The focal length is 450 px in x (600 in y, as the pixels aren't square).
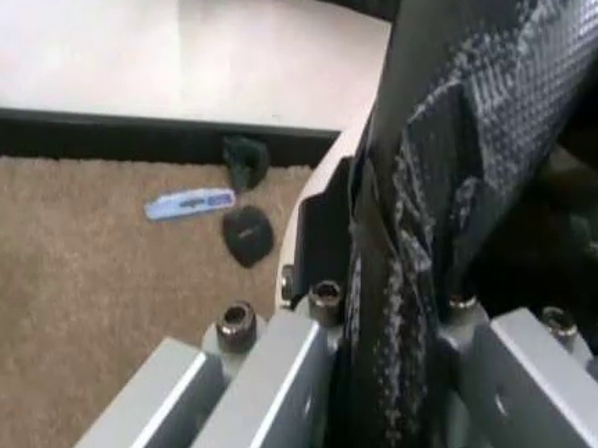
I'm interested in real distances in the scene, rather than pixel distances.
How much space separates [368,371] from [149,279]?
0.453 m

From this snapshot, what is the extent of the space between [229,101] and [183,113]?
0.184 feet

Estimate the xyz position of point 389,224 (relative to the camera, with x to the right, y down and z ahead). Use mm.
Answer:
(18, 0, 88)

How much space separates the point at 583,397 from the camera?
0.221 ft

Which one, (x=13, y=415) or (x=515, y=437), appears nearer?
(x=515, y=437)

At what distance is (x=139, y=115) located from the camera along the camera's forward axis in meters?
0.539

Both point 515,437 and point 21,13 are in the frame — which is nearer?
point 515,437

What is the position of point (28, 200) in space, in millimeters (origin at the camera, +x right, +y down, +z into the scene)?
(-294, -20, 506)

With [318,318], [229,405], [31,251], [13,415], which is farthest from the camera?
[31,251]

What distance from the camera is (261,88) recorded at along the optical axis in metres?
0.555

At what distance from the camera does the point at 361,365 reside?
9.0 centimetres

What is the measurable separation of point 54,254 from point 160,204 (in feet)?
0.386

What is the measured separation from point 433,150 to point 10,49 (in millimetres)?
494

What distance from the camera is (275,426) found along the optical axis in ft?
0.234

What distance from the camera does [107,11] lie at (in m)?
0.450

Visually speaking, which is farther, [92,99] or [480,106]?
[92,99]

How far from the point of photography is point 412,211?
87 millimetres

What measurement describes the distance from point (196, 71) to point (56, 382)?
0.276 metres

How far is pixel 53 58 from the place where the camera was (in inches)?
18.46

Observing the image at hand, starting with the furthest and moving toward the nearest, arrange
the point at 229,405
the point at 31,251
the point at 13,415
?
the point at 31,251 → the point at 13,415 → the point at 229,405

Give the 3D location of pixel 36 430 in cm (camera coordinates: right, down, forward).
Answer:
(-22.6, 13.3, 40.9)

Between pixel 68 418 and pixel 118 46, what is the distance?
0.906 ft

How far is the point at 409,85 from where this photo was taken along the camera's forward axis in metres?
0.087
